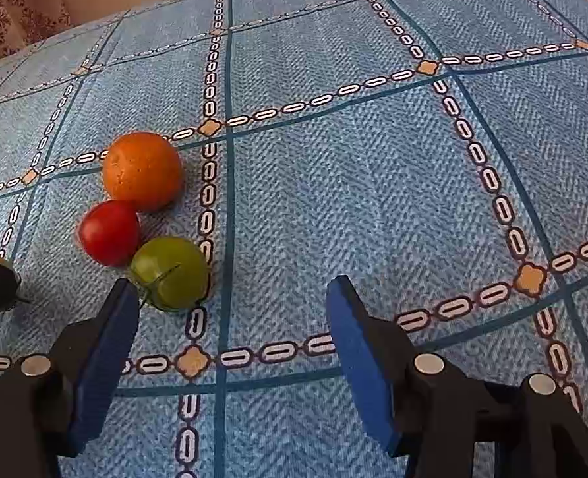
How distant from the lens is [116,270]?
0.170 metres

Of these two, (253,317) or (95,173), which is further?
(95,173)

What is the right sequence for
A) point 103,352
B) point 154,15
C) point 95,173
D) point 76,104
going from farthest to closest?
point 154,15, point 76,104, point 95,173, point 103,352

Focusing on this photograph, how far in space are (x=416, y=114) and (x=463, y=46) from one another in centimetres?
7.1

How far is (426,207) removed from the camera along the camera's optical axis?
160mm

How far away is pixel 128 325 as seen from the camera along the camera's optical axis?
0.104 m

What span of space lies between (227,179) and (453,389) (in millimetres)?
145

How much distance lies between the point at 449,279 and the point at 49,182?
0.219m

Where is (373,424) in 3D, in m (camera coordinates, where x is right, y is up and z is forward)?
(0.018, -0.040, 0.080)

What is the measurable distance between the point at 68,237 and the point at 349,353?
0.159m

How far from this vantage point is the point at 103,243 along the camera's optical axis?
0.157 meters

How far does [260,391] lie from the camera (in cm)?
13.2

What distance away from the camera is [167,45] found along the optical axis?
29.7 cm

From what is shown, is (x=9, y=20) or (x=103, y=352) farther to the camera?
(x=9, y=20)

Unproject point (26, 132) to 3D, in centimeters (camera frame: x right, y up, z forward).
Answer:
(-20.0, 7.6, 25.1)

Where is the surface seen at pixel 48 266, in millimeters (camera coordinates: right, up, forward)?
(-121, -17, 176)

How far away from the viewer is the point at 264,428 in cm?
12.4

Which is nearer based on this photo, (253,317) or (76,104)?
(253,317)

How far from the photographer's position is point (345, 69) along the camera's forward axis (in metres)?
0.219

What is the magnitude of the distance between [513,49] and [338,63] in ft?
0.373

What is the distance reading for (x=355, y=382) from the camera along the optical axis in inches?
3.73

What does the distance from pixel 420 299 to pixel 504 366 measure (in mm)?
40

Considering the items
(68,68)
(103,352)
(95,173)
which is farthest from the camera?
(68,68)
